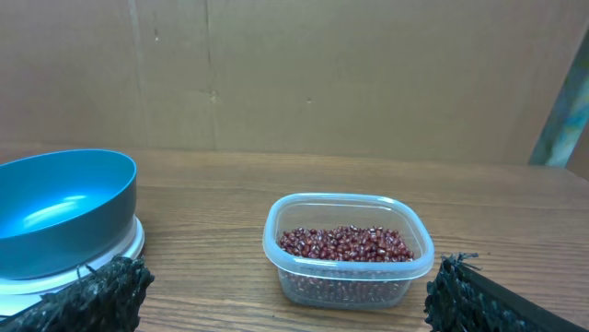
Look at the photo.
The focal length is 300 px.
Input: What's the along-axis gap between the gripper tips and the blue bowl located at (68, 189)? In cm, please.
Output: 24.7
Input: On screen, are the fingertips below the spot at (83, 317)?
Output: no
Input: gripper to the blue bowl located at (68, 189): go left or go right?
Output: left
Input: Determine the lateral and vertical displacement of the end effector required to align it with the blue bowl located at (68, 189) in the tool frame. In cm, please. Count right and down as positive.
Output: [-27.9, 10.9]
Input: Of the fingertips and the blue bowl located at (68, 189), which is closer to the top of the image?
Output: the blue bowl located at (68, 189)
